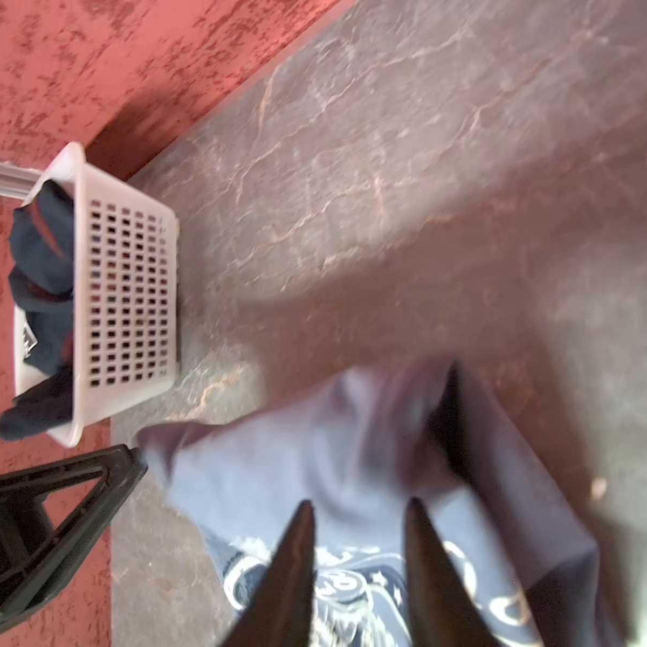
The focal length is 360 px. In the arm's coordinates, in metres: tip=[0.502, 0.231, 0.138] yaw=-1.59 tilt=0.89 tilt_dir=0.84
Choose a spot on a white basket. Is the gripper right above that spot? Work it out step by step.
White basket: at (124, 288)
Where the gripper would land: (511, 435)
Offset right in the image ≈ -0.350 m
Offset up in the image ≈ 0.094 m
Image right, in the arm's axes = (cos(yaw), sin(yaw)) = (cos(-1.59), sin(-1.59)) = (-0.019, -1.000)
Image up, in the arm's axes = (-sin(yaw), cos(yaw)) = (1.000, -0.019)
Move = offset right × image right + offset up × image up = -0.350 × (-0.019, -1.000) + 0.094 × (1.000, -0.019) = (0.101, 0.348) m
Goal = tip + move = (0.502, 0.231) + (0.101, 0.348) = (0.603, 0.579) m
Length of the move = √(0.101² + 0.348²) = 0.362 m
Lined up (within 0.02 m)? 0.362 ≥ 0.02, so no
